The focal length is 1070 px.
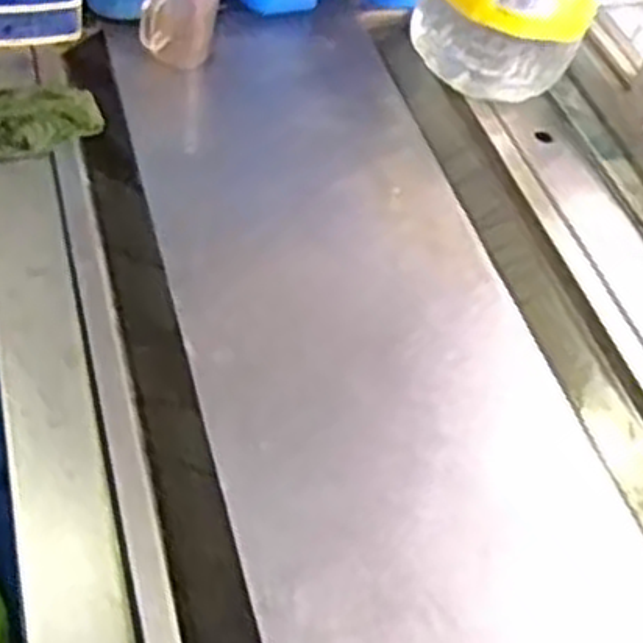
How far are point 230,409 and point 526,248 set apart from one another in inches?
15.96

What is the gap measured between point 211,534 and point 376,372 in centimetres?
20.2

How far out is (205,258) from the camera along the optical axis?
104.9 centimetres

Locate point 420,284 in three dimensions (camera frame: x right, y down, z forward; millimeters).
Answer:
(93, -36, 1040)

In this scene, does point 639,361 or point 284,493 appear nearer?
point 284,493

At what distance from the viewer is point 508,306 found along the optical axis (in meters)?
1.040

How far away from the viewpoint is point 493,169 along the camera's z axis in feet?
4.003

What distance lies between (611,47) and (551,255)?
0.256m

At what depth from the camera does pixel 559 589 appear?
34.82 inches

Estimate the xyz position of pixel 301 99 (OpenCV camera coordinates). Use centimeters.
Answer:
(-2.2, -25.5, 121.7)

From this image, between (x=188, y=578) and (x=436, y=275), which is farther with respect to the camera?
(x=436, y=275)

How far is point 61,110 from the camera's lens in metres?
1.077

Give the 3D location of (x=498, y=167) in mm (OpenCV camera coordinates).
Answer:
(197, -174, 1222)

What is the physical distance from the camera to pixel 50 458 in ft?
2.871

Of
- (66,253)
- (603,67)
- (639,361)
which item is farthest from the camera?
(603,67)

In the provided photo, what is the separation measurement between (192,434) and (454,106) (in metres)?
0.541

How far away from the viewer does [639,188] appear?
1.175 metres

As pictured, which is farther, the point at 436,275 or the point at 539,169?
the point at 539,169

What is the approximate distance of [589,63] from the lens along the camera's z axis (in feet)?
4.037

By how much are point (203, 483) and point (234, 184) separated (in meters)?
0.356

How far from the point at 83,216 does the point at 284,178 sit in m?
0.221

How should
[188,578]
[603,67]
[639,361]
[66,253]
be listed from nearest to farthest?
[188,578] < [66,253] < [639,361] < [603,67]

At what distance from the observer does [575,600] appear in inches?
34.75
